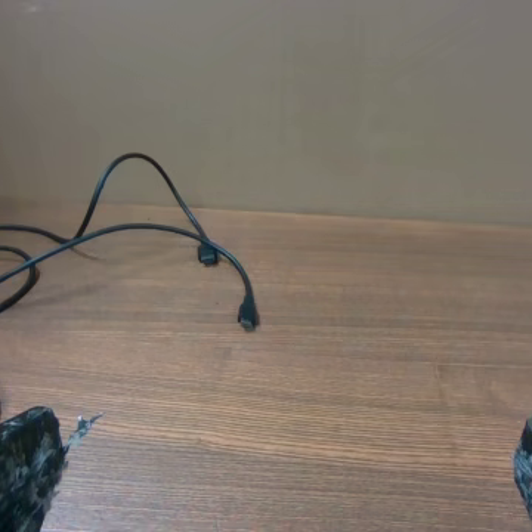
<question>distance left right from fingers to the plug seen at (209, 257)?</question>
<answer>Left 9.3 centimeters</answer>
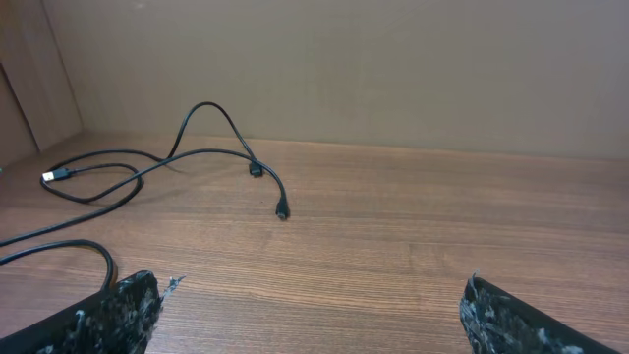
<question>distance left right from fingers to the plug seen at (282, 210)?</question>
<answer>Left 4.3 centimeters</answer>
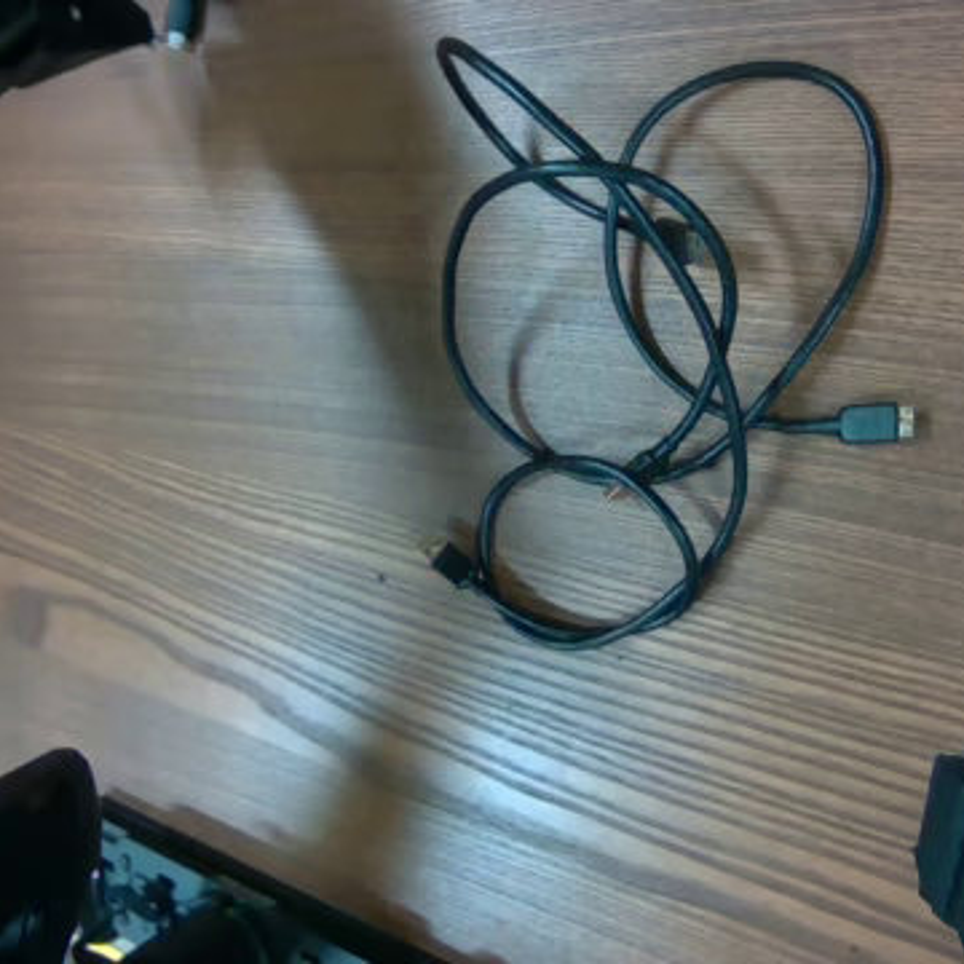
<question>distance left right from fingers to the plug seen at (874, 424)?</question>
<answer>Right 13.1 centimeters</answer>
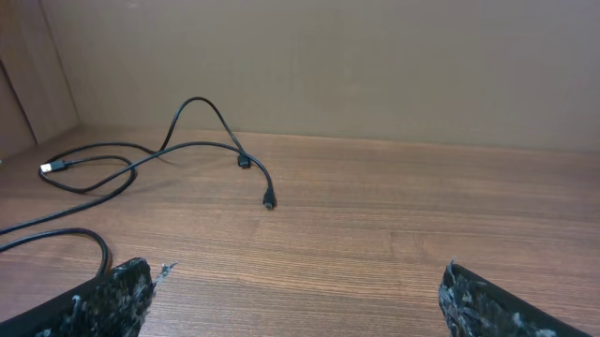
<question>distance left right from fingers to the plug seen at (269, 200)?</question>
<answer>Left 4.3 centimeters</answer>
